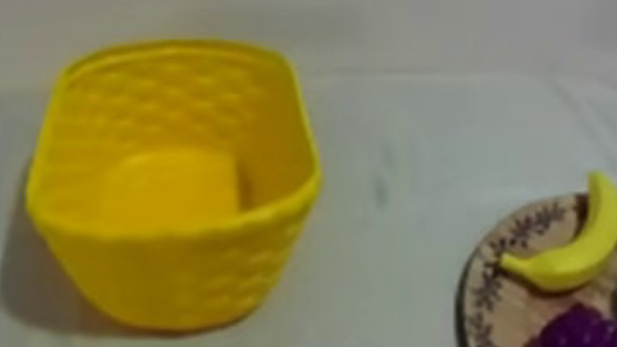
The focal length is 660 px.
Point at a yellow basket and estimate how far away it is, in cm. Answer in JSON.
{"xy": [154, 98], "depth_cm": 57.2}
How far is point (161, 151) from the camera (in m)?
0.60
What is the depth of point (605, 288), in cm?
49.9
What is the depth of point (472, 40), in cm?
69.7
